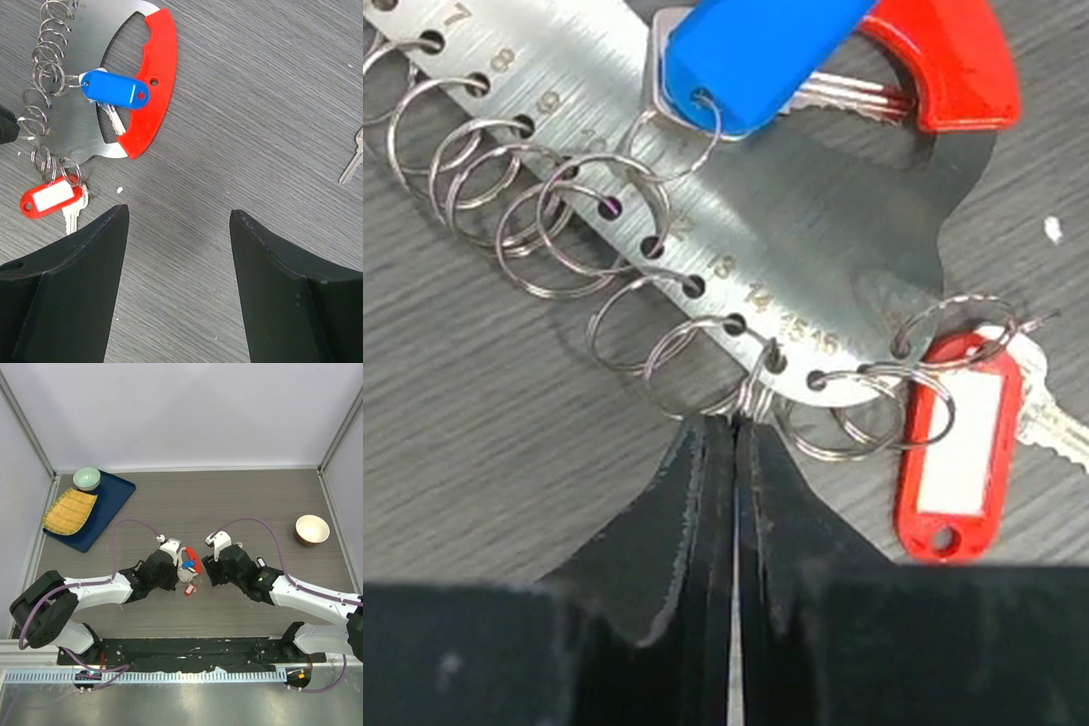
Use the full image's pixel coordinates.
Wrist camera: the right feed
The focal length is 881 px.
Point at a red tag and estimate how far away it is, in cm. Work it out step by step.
Position in the image: (956, 452)
Opposite edges: (904, 447), (1012, 462)
Size in pixels = sqrt((1012 - 904)^2 + (462 - 447)^2) = 109 px
True size: about 2.3 cm
Distance from the camera = focal length * true size / size in pixels = 881 * 2.3 / 109 = 18.6 cm
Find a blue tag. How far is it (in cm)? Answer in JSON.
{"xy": [773, 20], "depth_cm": 15.0}
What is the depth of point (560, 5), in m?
0.152
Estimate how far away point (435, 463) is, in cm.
15.8
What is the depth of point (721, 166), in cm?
15.9
